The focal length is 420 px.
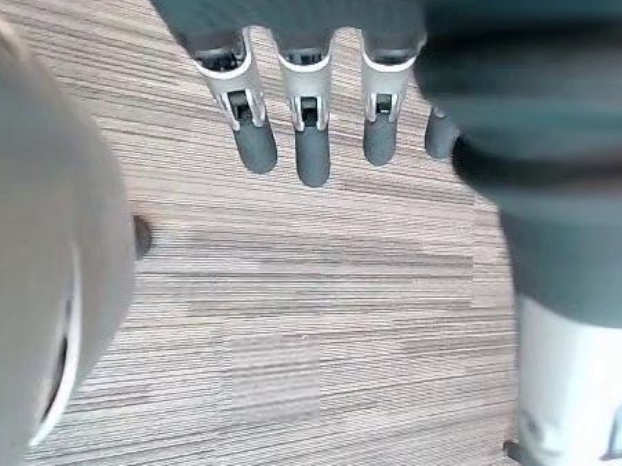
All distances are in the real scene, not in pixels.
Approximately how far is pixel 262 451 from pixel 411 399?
0.256m

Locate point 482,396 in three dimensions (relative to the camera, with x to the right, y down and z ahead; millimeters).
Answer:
(312, 296, 737)

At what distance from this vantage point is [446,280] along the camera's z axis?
708 mm

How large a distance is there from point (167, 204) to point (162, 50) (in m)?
0.186

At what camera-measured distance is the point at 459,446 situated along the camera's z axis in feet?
2.347

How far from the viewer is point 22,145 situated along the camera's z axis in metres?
0.177

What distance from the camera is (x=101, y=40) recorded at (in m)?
0.488

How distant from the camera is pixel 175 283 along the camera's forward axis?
1.720 feet

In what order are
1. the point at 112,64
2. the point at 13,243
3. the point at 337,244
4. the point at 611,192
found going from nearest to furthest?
the point at 611,192 → the point at 13,243 → the point at 112,64 → the point at 337,244

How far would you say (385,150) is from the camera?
171 millimetres

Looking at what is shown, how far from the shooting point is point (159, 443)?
0.518 m

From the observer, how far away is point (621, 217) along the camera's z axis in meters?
0.044

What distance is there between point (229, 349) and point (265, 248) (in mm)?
142

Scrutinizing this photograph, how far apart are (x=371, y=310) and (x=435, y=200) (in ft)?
0.719

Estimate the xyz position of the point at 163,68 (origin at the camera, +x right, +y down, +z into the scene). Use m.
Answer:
(-0.177, -0.201, 0.515)

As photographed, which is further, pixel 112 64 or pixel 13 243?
pixel 112 64

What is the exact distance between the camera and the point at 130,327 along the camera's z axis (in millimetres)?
504

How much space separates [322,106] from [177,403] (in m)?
0.494

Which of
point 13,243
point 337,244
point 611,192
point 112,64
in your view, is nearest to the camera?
point 611,192

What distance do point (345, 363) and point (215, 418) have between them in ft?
0.655

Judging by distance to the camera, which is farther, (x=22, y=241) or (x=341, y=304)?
(x=341, y=304)

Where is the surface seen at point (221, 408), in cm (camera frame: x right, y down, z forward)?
(-11.6, 23.0, 54.9)
